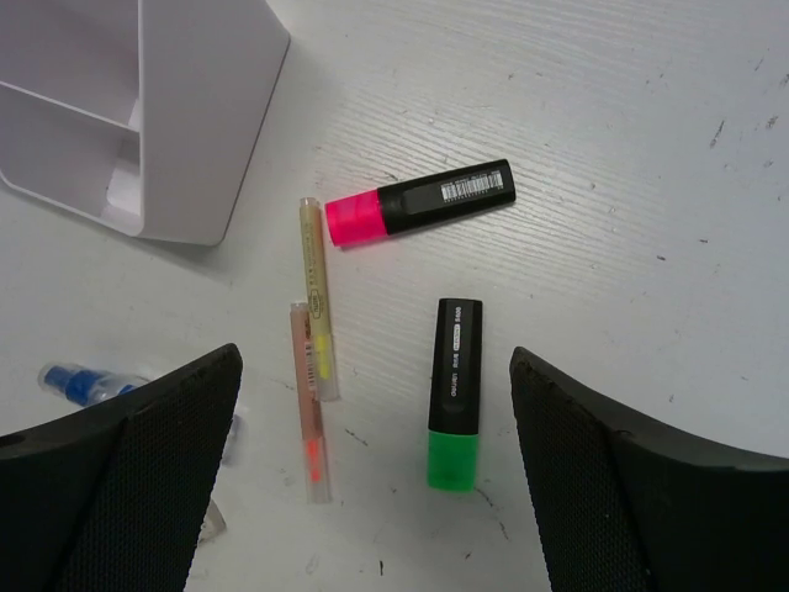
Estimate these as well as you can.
- fingertips—the pink marker at (419, 201) distance? Tell me briefly.
- I estimate 5.3 in.
- fingertips—the green marker at (454, 392) distance? Tell me briefly.
- I estimate 4.8 in.
- fingertips—the orange pen at (308, 426) distance? Tell me briefly.
- I estimate 6.1 in.
- fingertips—the yellow pen at (316, 296) distance? Tell me briefly.
- I estimate 5.5 in.
